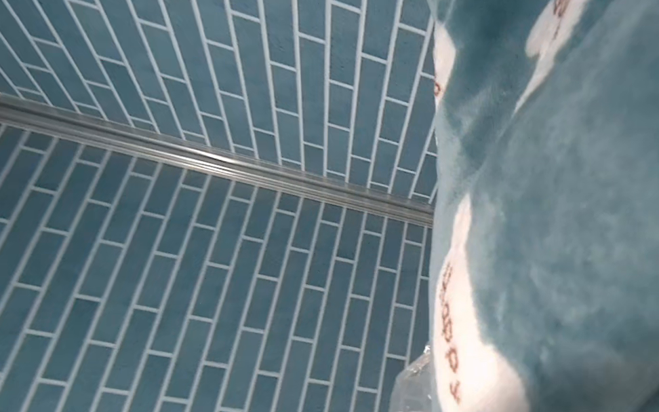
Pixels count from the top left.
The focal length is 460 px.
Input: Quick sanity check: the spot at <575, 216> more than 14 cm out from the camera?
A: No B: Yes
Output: A
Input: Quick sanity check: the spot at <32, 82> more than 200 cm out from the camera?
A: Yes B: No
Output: B
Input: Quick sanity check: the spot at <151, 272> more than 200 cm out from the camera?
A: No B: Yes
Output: A
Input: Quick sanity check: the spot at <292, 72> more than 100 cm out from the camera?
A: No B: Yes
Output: A
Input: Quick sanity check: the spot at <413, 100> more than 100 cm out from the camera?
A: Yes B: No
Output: B
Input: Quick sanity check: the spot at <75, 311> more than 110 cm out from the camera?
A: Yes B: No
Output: B
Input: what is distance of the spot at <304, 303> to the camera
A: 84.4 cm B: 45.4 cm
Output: A
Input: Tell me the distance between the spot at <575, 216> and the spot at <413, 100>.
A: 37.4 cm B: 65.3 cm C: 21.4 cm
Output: B
